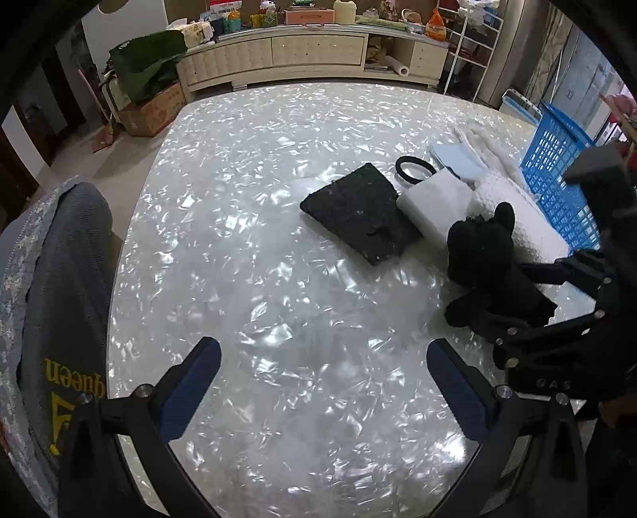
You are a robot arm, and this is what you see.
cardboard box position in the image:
x=155, y=111
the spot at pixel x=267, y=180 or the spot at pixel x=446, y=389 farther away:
the spot at pixel x=267, y=180
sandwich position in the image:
not in the image
